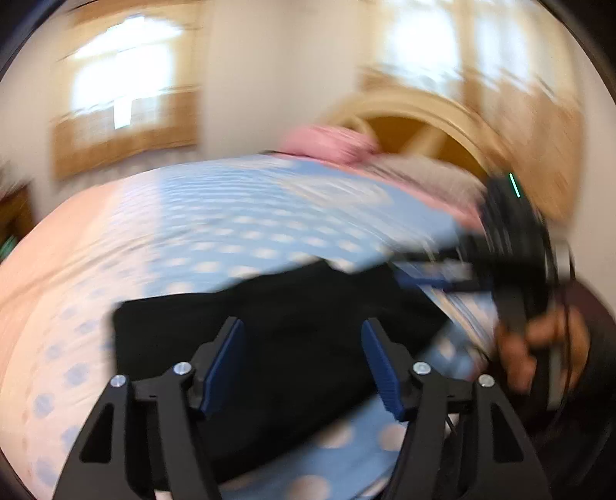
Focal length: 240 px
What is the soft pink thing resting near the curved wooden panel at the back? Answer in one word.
Pillow
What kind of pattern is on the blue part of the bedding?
White polka dots
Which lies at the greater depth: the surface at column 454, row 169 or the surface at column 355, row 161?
surface at column 355, row 161
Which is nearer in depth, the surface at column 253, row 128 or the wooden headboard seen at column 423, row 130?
wooden headboard seen at column 423, row 130
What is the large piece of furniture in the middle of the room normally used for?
Sleeping on
